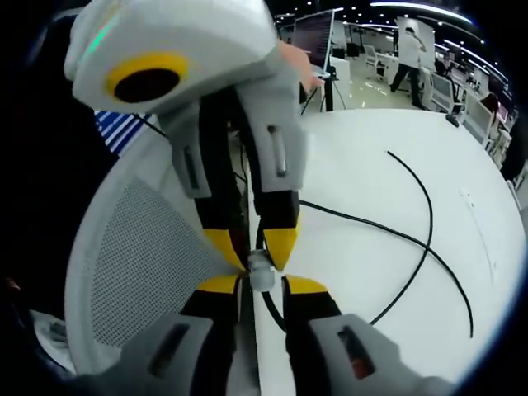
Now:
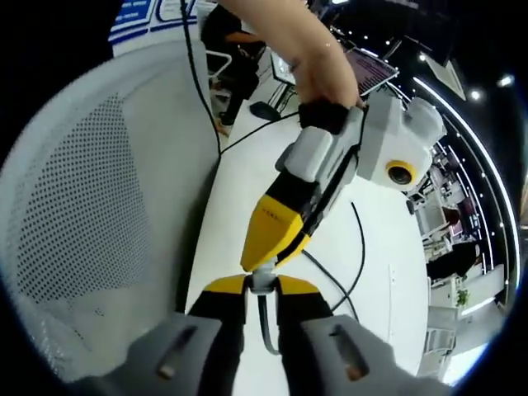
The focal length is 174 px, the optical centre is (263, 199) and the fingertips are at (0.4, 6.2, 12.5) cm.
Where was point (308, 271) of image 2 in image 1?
[374, 239]
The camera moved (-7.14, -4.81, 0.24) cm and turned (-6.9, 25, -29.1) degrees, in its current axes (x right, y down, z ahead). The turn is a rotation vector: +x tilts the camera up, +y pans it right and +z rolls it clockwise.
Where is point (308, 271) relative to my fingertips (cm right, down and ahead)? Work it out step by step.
Match in image 1: (374, 239)
Lens distortion: too large to triangulate
Estimated depth ≈ 30.5 cm
Right of the camera ≈ 8.5 cm
Down from the camera ≈ 13.6 cm
From the fingertips = (right, down, depth) - fingertips = (8.5, 13.6, 30.5) - (0.4, 6.2, 12.5) = (8.1, 7.4, 18.0) cm
Between the fingers? no
